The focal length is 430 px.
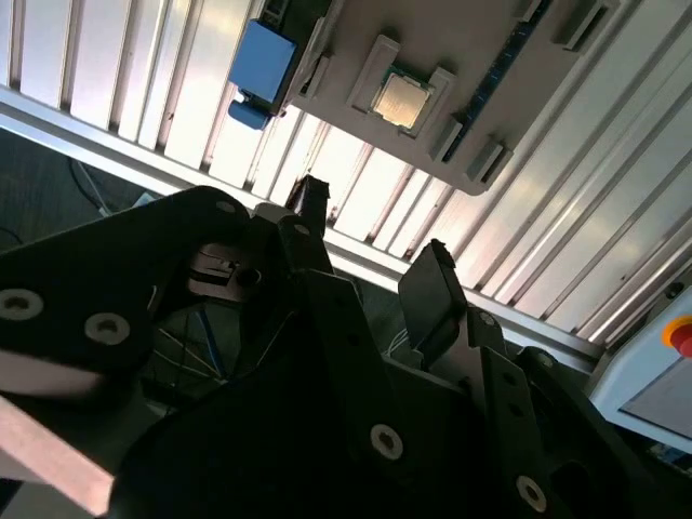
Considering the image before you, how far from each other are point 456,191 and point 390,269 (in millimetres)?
98

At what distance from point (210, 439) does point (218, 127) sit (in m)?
0.331

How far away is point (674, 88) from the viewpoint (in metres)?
0.321

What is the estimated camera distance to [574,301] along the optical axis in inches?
16.66

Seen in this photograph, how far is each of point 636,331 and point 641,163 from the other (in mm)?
177

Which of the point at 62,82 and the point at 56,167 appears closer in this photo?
the point at 62,82

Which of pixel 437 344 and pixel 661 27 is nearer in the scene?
pixel 437 344

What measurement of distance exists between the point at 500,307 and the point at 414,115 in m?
0.217

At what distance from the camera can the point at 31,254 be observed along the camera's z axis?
0.071m

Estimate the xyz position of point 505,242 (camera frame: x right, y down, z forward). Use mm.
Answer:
(149, -13, 395)

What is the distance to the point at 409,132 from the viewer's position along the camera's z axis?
13.01 inches

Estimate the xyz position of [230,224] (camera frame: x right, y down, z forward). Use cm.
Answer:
(-2.7, -0.8, 10.3)

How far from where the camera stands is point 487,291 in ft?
1.384

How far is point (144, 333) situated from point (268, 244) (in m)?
0.046

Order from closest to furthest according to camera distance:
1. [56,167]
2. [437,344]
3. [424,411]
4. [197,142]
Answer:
1. [424,411]
2. [437,344]
3. [197,142]
4. [56,167]

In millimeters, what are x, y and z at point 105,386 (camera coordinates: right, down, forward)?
(-35, 19, 63)

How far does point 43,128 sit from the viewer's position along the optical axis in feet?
1.173

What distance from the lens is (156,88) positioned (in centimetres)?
33.8

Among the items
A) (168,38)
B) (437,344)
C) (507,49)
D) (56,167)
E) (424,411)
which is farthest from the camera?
(56,167)

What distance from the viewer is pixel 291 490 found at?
0.062 metres

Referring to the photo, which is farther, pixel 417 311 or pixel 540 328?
pixel 540 328

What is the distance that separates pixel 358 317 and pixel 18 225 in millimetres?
1662

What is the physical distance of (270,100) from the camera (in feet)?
0.604
